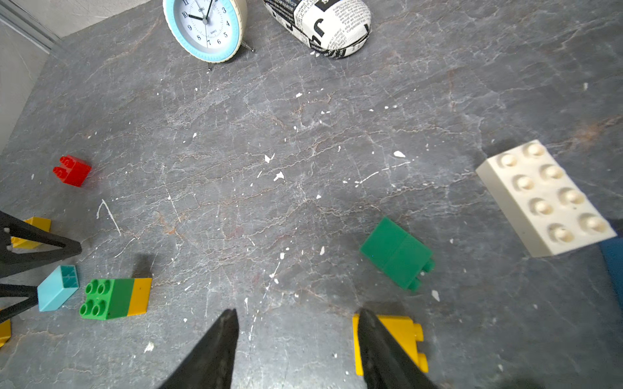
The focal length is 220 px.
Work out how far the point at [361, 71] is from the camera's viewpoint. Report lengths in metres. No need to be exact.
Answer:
0.22
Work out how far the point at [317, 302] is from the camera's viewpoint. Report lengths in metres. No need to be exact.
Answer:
0.17
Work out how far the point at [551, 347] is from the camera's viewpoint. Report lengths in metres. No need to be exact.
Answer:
0.13
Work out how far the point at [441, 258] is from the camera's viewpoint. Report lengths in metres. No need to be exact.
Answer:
0.16
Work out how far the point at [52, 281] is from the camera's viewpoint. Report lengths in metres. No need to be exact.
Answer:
0.25
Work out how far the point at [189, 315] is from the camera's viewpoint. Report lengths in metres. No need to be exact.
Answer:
0.21
